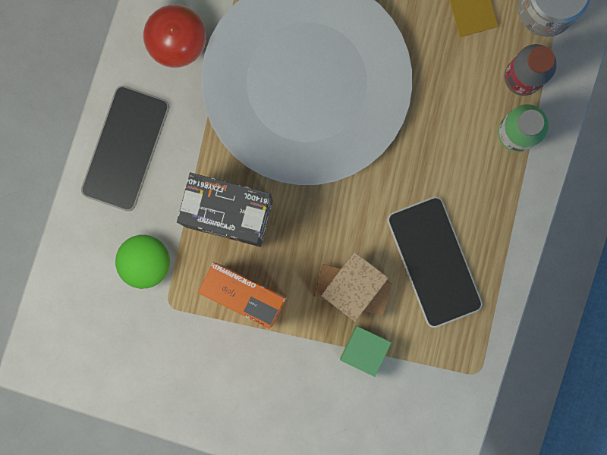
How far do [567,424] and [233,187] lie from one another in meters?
0.94

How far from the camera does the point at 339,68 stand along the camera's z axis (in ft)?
6.33

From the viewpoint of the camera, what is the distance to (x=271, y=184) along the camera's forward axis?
1.93m

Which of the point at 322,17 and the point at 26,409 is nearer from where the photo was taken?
the point at 322,17

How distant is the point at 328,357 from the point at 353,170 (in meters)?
0.23

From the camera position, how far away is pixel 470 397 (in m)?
1.92

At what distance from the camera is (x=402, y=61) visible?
6.271 ft

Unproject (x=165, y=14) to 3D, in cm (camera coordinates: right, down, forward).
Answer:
(-16.7, -25.9, 186.9)

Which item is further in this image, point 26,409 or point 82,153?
point 26,409

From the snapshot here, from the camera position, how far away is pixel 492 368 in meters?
1.92

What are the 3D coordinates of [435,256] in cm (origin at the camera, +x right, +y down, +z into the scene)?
(16.5, 3.6, 191.4)

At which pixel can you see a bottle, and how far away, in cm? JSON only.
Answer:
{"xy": [523, 128], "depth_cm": 181.5}

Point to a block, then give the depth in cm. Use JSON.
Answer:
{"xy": [365, 351], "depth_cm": 187.1}

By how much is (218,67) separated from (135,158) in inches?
6.03

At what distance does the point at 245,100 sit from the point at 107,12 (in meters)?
0.82

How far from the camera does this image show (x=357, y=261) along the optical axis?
72.94 inches

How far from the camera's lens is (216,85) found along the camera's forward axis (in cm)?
191.4

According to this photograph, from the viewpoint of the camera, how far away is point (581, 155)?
2658 mm
